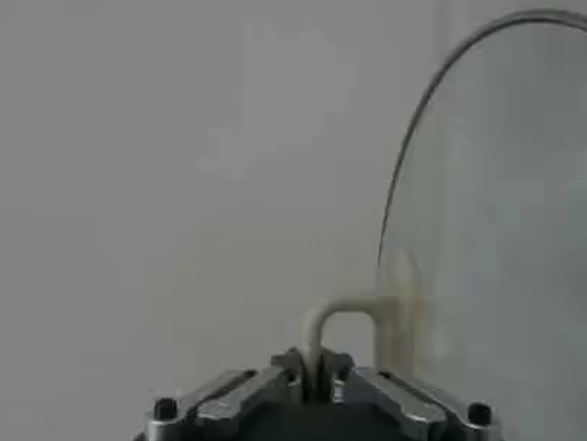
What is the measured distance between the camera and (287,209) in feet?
1.773

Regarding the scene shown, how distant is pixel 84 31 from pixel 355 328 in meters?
0.443

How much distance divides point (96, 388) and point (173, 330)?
115 mm

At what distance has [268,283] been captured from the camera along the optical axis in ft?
1.791

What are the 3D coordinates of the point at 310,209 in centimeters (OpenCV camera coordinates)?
(1.9, -1.2, 54.1)

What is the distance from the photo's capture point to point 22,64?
1.670ft

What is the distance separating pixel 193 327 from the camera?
1.793 ft

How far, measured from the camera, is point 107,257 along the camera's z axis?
1.745 ft

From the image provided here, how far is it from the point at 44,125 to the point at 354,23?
0.353 m

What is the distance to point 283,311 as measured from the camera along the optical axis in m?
0.549

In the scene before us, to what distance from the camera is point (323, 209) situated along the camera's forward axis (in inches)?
21.31

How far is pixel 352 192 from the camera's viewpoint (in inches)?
21.31

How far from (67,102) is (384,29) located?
353 millimetres

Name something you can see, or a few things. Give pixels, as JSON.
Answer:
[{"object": "cover", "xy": [579, 232]}]

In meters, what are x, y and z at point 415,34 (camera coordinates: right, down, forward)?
(0.132, -0.202, 0.529)
